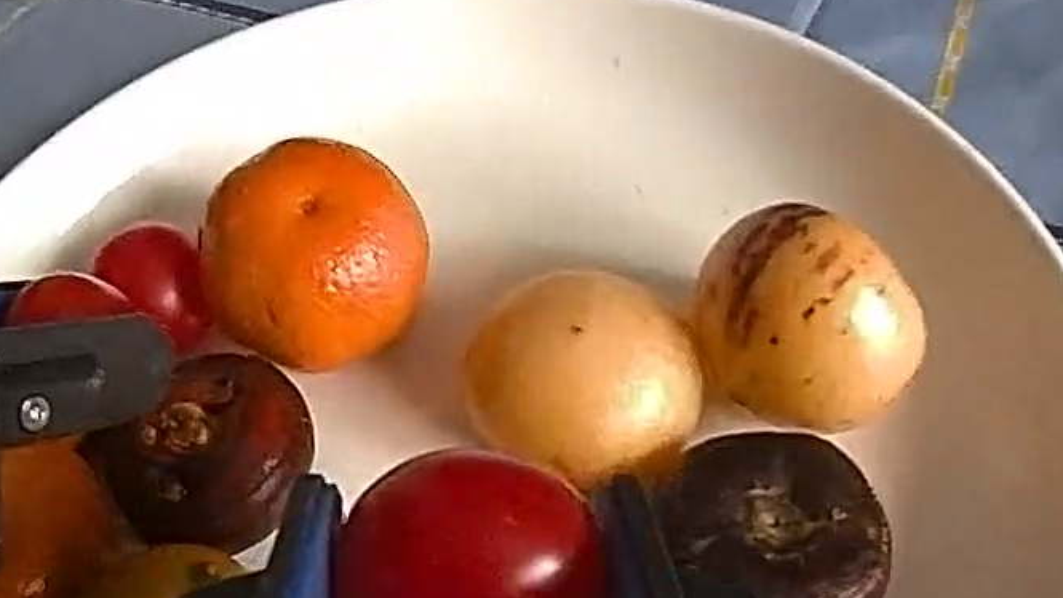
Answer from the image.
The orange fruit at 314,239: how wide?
About 4.5 cm, judging by the image.
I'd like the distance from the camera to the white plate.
About 24.3 cm.
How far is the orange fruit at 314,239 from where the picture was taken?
Somewhere near 18.4 cm.
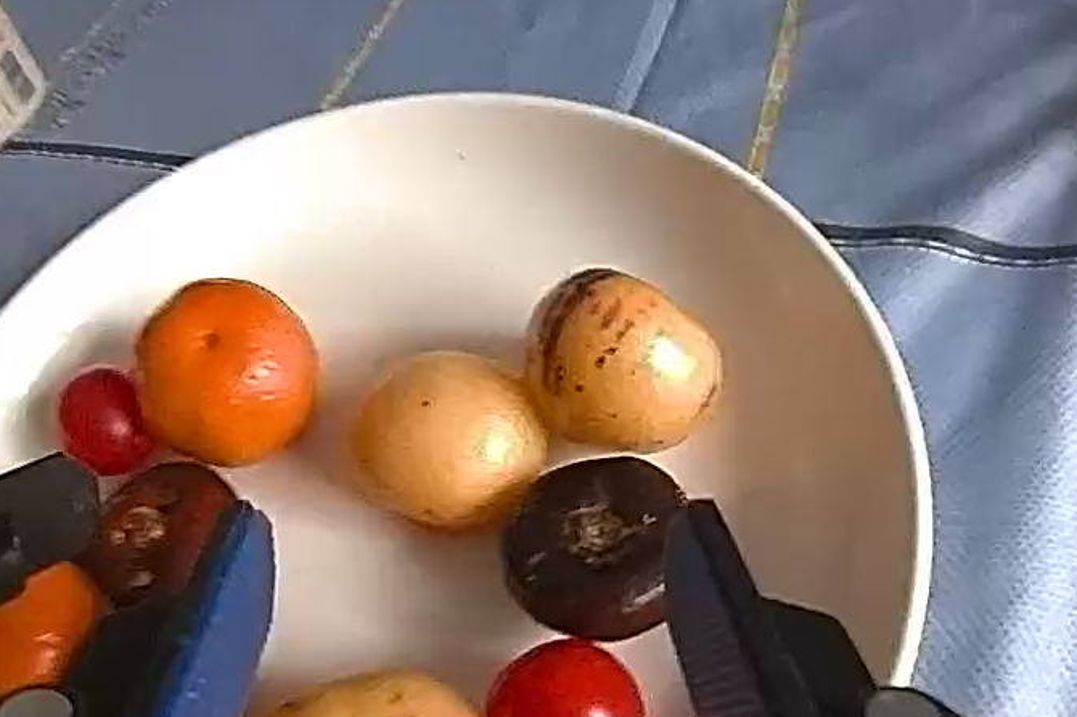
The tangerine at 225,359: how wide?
About 4.5 cm, judging by the image.
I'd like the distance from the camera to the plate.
About 28.8 cm.
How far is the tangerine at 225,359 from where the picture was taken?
Somewhere near 22.9 cm.
